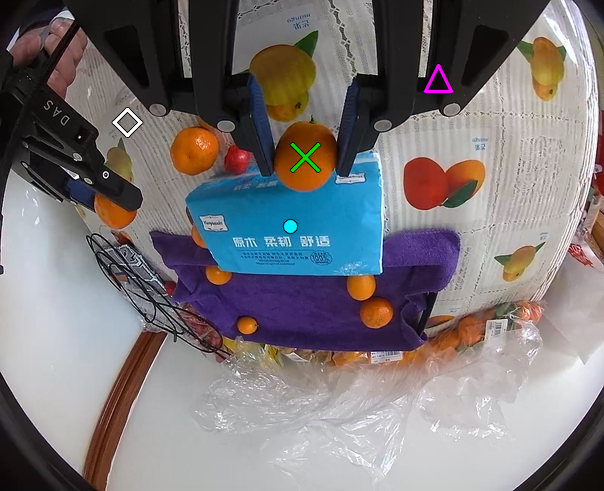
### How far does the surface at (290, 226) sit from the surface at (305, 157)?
6.8 centimeters

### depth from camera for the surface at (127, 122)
18.5 centimeters

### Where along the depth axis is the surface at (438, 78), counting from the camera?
5.7 centimeters

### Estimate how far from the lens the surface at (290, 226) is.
16.3 centimeters

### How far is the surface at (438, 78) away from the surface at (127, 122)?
28.9 centimeters

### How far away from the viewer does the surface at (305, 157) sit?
10.3 centimeters

